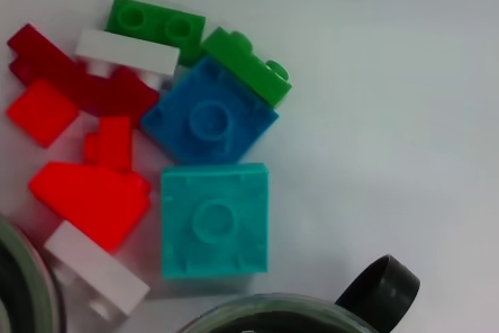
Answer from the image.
> To grasp the blue block seen at (215, 206), what opening width is needed, in millimeters? Just the number.
31
> longest dimension the white block seen at (110, 279)
Give it in millimeters. Just the number.
31
> From this vantage point, how far off is the blue block seen at (215, 206), in millimeters? Just the number.
202
> If I'm looking through this camera, how far away is the white block seen at (110, 279), in millimeters? Just the number.
195
